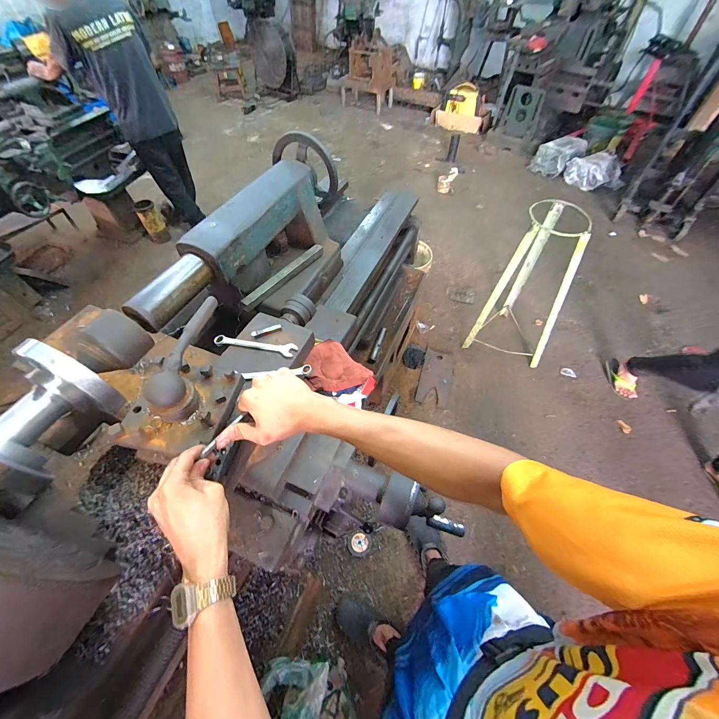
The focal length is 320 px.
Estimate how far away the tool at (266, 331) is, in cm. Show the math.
Edges: (250, 336), (282, 326)
Physical span parallel to the image plane ≈ 6.6 cm
Span in the image = √((282 − 250)² + (336 − 326)²) = 34 px
Distance = focal length × physical span ÷ span in the image = 320 × 6.6 ÷ 34 = 62.1 cm
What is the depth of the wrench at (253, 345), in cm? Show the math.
Edges: (213, 341), (297, 351)
Physical span parallel to the image plane ≈ 16.9 cm
Span in the image = √((297 − 213)² + (351 − 341)²) = 85 px
Distance = focal length × physical span ÷ span in the image = 320 × 16.9 ÷ 85 = 63.6 cm
